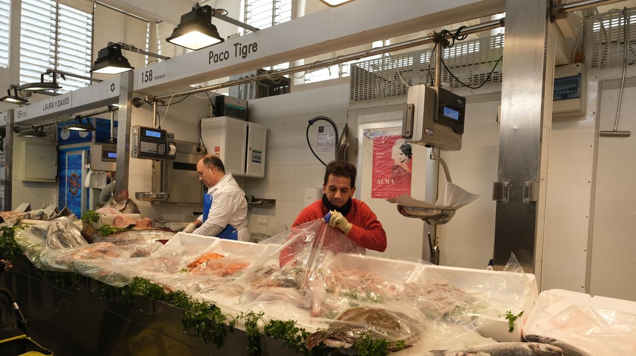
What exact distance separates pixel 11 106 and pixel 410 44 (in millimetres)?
8772

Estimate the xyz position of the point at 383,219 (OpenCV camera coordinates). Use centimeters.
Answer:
(70, 44, 449)

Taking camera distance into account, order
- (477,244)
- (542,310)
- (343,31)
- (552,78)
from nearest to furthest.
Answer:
(542,310) → (552,78) → (343,31) → (477,244)

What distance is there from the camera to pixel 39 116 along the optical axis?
23.3 feet

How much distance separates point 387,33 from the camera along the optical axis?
10.1ft

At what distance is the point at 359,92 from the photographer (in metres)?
4.77

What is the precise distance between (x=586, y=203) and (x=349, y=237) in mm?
2083

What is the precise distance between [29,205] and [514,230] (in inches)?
242

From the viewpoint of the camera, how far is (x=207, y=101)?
653 cm

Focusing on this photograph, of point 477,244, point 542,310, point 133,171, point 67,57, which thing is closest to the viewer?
point 542,310

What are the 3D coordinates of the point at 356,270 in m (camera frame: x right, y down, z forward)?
(0.20, 0.49, 2.25)

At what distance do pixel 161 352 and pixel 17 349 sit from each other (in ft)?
2.98

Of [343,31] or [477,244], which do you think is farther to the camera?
[477,244]

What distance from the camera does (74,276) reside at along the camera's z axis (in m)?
2.95

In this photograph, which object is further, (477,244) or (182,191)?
(182,191)

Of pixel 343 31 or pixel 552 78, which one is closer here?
pixel 552 78

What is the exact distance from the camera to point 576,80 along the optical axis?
3309 mm

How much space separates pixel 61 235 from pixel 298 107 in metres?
3.58

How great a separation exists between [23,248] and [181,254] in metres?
1.53

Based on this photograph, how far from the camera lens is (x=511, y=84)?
99.0 inches

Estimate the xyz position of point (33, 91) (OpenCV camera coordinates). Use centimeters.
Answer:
(-428, -131, 637)

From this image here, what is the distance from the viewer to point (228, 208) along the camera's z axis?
4016 mm

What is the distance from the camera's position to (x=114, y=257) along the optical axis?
117 inches
